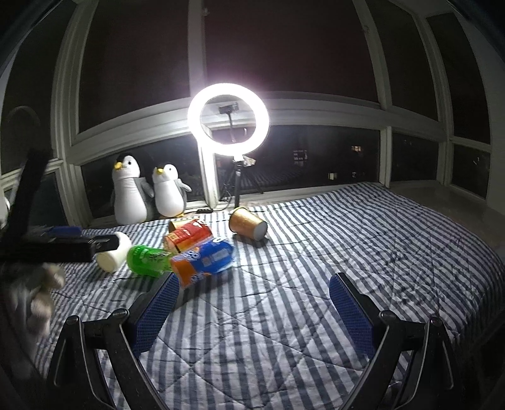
How long is the gold cup at 244,222 physically (mm)? Answer: 102 mm.
Can the hand, opened 40 mm, get around the gold cup at 244,222? Answer yes or no. Answer: No.
Which lies at the greater depth: the gold cup at 244,222 or the green bottle at 144,259? Answer: The gold cup.
